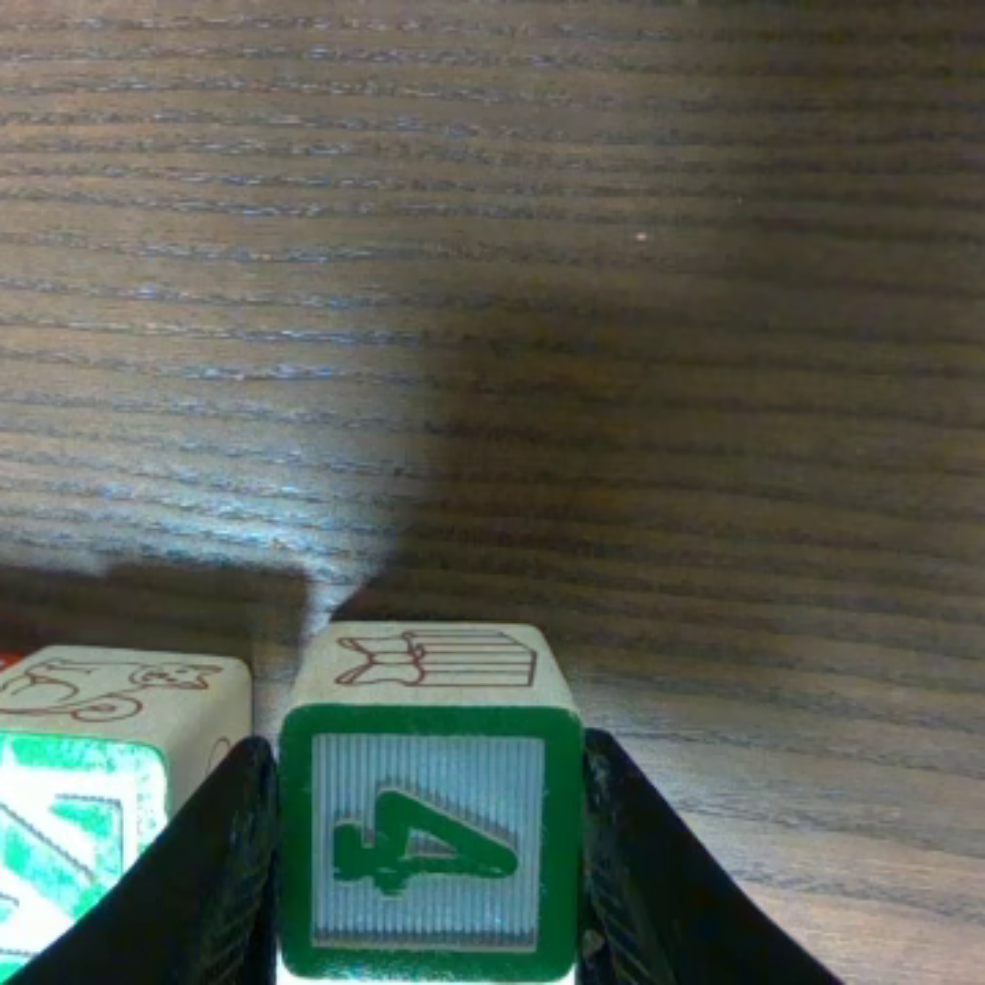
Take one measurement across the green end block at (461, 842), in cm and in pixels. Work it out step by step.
True size ≈ 2.7 cm
Endpoints: (287, 840), (579, 844)
Size in pixels = √((579 − 287)² + (844 − 840)²) = 292 px
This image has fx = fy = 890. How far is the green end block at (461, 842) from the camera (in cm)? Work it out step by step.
Distance = focal length × true size / size in pixels = 890 × 2.7 / 292 = 8.2 cm
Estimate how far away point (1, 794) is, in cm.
9.4
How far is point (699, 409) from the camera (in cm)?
11.0
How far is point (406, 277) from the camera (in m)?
0.113
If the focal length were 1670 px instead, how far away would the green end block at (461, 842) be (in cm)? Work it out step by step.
Distance = focal length × true size / size in pixels = 1670 × 2.7 / 292 = 15.4 cm
